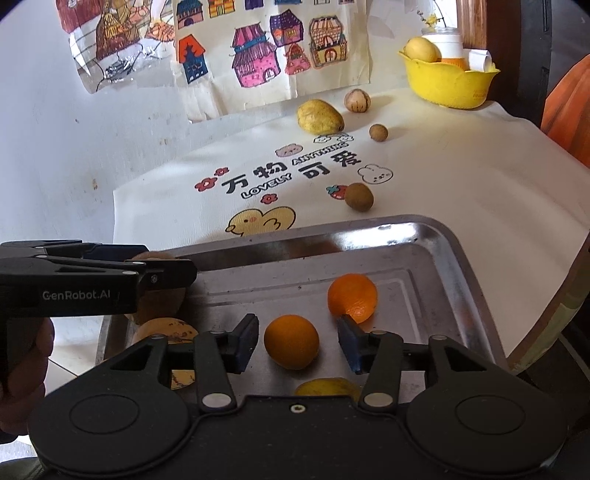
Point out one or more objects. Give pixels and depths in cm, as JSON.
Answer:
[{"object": "oranges", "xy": [292, 342], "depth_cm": 15.3}, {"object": "metal tray", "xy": [436, 236], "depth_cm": 20.3}]

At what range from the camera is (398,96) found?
18.70 inches

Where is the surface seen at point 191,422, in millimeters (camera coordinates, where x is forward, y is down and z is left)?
(49, 36, 23)

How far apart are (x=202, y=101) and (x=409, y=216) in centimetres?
36.2

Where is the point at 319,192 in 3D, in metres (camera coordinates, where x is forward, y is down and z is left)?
(0.299, -0.069, -0.024)

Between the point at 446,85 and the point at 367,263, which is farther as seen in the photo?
the point at 446,85

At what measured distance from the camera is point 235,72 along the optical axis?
0.373 m

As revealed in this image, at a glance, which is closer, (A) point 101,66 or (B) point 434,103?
(A) point 101,66

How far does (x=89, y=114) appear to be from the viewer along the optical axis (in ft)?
0.986

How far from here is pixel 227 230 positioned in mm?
281

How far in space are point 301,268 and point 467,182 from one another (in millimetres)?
227

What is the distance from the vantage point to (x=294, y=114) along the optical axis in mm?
462

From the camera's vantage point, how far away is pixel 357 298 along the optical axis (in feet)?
0.562

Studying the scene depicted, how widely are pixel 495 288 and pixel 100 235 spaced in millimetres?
614

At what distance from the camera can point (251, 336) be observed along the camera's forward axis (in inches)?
4.70

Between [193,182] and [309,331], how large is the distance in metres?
0.291

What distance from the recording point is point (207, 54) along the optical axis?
330 millimetres

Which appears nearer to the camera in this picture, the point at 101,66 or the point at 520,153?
the point at 101,66
